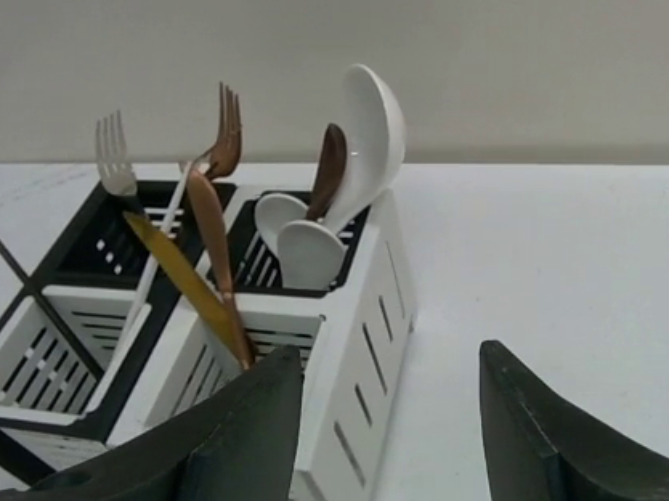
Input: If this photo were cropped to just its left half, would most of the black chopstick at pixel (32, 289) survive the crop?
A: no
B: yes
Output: B: yes
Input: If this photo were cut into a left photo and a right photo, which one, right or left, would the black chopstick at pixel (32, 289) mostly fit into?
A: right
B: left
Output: B: left
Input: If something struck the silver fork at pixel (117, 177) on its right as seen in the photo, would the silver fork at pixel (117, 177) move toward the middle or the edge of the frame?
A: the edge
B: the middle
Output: A: the edge
